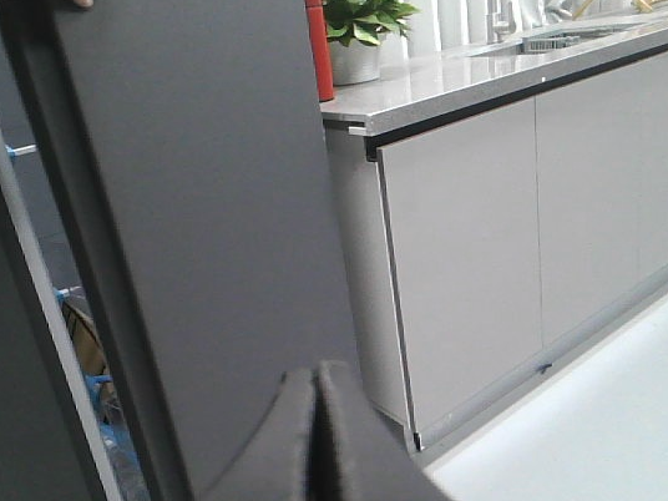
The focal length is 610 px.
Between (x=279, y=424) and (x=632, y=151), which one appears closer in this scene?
(x=279, y=424)

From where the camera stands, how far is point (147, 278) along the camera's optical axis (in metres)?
0.853

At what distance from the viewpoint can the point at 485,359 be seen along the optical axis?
1585 millimetres

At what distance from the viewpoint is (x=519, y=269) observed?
1.604 m

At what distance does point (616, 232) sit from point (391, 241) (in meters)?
0.958

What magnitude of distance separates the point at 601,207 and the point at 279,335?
45.63 inches

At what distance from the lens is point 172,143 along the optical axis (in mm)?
842

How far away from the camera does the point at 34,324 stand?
3.023ft

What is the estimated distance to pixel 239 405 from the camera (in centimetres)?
101.9

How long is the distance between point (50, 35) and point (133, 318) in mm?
389

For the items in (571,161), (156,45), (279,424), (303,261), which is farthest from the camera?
(571,161)

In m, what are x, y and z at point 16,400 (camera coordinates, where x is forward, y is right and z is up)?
(0.931, -0.484, -0.229)

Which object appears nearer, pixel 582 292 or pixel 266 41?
pixel 266 41

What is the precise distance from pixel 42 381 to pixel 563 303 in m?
1.380

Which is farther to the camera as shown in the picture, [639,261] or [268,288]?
[639,261]

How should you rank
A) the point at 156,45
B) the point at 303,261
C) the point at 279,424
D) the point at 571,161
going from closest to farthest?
1. the point at 279,424
2. the point at 156,45
3. the point at 303,261
4. the point at 571,161

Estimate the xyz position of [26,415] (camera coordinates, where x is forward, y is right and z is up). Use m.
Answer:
(0.946, -0.476, -0.256)

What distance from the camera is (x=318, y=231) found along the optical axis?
1084 mm

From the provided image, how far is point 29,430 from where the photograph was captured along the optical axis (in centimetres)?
95.3

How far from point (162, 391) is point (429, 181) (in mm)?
691

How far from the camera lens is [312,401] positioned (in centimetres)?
9.7

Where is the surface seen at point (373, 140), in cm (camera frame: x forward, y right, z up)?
(118.7, 7.6, 21.4)

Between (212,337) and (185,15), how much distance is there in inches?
18.56
